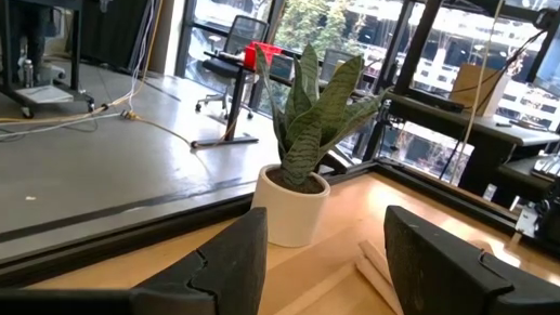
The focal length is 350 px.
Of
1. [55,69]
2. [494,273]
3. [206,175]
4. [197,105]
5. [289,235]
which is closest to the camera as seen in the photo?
[494,273]

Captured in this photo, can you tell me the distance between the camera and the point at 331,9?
3.647 metres

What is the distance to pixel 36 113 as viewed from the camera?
2.809m

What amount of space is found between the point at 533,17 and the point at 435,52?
226.3 cm

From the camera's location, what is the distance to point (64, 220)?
1.678 metres

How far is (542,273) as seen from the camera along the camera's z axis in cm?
54.3

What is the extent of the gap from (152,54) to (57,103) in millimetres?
1939

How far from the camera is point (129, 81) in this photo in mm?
4430

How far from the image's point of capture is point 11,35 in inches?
109.44

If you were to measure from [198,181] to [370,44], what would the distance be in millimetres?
2227

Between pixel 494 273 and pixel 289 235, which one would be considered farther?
pixel 289 235

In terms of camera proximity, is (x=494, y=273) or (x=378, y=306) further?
(x=378, y=306)

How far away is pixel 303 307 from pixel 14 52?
348.1 centimetres

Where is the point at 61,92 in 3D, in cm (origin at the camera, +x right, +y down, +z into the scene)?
(-187.1, -55.6, 303.1)

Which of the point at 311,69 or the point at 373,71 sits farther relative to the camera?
the point at 373,71

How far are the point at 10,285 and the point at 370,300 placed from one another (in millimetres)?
344

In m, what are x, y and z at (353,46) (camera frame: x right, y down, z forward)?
(0.755, -1.140, 3.583)

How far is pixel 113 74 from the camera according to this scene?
4.504m

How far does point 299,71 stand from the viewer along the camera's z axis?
0.447 m

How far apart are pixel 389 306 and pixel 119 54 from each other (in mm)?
4596

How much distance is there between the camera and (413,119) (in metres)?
1.137

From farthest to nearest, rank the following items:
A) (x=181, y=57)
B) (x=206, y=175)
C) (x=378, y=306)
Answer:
(x=181, y=57) → (x=206, y=175) → (x=378, y=306)

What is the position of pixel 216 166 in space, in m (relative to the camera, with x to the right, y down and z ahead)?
(-0.493, 0.068, 2.731)
